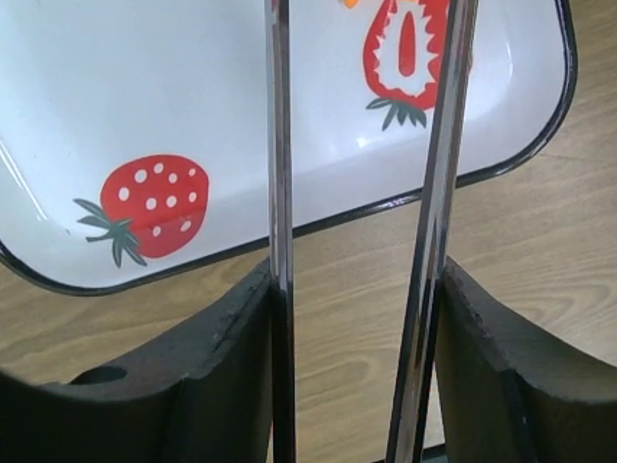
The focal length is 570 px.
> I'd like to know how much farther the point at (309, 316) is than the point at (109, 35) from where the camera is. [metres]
Around 0.056 m
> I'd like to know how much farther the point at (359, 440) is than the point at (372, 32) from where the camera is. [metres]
Around 0.098 m
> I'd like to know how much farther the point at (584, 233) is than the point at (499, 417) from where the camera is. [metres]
Around 0.192 m
